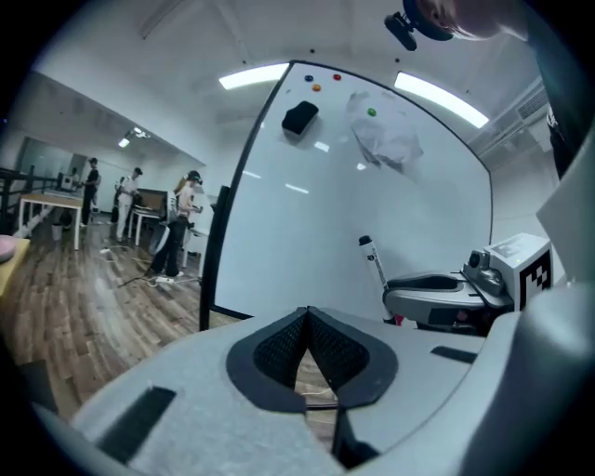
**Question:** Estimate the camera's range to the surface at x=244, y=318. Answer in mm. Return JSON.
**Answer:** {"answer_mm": 334}

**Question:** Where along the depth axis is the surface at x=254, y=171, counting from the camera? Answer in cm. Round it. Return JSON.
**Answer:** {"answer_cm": 32}

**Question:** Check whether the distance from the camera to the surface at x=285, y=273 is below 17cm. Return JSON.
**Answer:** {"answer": false}

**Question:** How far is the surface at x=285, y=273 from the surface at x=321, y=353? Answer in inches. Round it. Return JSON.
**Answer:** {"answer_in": 10}

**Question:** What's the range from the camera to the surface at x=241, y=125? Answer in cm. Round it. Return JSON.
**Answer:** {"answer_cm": 231}

